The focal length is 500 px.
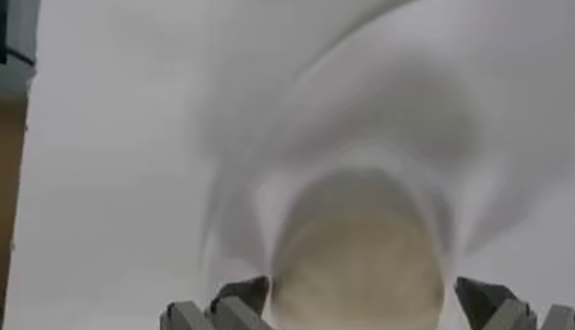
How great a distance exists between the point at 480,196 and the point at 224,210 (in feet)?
0.408

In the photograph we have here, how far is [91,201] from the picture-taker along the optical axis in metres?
0.260

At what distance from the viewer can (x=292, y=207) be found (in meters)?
0.234

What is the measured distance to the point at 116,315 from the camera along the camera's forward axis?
260 mm

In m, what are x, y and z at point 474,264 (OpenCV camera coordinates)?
(0.094, 0.050, 0.239)

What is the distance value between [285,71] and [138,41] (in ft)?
0.247

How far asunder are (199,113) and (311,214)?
7.6 centimetres

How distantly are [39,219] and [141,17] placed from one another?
11.4 centimetres

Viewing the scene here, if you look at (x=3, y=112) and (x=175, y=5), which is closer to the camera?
(x=175, y=5)

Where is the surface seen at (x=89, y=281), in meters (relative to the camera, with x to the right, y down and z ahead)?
(-0.099, 0.059, 0.261)

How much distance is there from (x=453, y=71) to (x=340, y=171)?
71mm

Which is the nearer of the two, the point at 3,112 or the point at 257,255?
the point at 257,255

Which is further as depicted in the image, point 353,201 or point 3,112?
point 3,112

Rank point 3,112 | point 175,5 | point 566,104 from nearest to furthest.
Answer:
point 566,104 → point 175,5 → point 3,112

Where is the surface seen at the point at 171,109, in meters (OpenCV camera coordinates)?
(-0.057, -0.028, 0.255)

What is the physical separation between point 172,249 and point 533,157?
0.187 meters

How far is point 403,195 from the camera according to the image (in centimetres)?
23.9

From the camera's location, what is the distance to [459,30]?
21.8 cm

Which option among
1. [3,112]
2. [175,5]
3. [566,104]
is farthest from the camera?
[3,112]

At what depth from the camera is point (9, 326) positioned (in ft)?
0.870

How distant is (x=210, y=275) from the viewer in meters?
0.230

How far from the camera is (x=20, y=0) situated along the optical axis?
774 mm

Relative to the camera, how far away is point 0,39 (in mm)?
797
